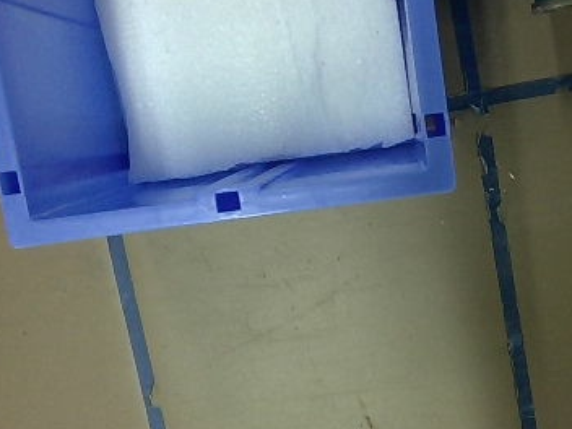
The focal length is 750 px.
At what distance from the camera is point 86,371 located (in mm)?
510

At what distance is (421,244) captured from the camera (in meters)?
0.467

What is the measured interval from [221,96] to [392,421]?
9.16 inches

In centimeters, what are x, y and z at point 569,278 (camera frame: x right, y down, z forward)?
(17.8, 4.0, 45.7)

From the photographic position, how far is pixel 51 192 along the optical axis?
0.375m

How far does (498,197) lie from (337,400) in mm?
168

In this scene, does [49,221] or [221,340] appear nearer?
[49,221]

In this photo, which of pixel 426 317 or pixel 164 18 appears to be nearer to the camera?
pixel 164 18

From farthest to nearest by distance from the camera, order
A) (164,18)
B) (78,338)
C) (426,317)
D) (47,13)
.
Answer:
(78,338) > (426,317) > (164,18) > (47,13)

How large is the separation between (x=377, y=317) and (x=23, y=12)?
0.263 metres

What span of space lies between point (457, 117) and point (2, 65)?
250 millimetres

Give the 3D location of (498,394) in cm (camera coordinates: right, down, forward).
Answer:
(13.7, 11.6, 47.3)

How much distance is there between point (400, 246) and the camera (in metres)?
0.469

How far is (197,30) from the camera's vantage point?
0.439m

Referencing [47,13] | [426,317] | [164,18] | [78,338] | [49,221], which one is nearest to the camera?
[49,221]

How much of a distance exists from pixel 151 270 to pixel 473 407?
225 millimetres

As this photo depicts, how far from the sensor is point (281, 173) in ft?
1.296

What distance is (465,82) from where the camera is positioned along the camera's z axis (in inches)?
17.74

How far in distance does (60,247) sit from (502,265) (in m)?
0.281

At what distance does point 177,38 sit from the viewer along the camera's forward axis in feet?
1.445

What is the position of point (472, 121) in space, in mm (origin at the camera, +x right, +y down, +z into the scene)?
(114, -57, 453)

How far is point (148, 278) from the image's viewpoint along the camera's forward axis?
0.495 m

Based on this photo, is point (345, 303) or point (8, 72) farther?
point (345, 303)
